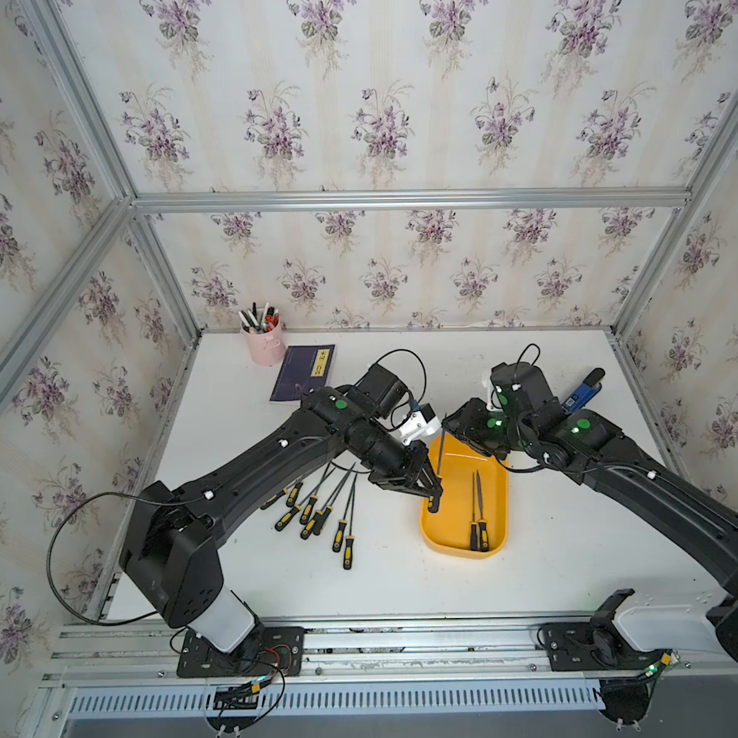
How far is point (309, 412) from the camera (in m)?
0.561
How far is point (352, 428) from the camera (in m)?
0.566
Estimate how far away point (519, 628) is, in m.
0.796
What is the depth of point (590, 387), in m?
1.063
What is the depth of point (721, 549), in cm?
43.3
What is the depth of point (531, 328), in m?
1.265
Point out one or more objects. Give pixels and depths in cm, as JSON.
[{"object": "dark purple notebook", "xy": [317, 358], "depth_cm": 114.4}, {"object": "pink pen cup", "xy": [264, 329], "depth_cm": 105.6}]
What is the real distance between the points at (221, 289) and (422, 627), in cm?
90.9
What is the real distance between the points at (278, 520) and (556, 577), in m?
0.538
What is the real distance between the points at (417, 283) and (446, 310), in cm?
12.6
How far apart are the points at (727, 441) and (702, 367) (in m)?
0.170
